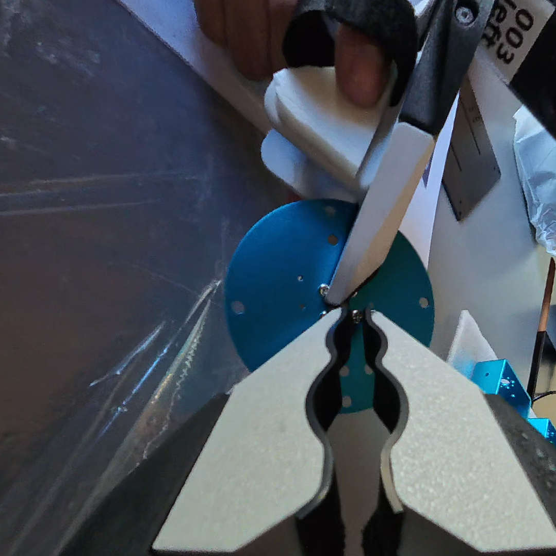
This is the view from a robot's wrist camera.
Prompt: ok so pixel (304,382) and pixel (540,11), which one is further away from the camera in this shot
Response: pixel (540,11)

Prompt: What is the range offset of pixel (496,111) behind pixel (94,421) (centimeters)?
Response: 30.7 cm

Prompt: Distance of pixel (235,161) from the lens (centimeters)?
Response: 21.8 cm

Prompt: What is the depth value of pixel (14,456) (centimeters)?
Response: 13.5 cm

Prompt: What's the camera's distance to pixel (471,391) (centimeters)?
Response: 8.6 cm

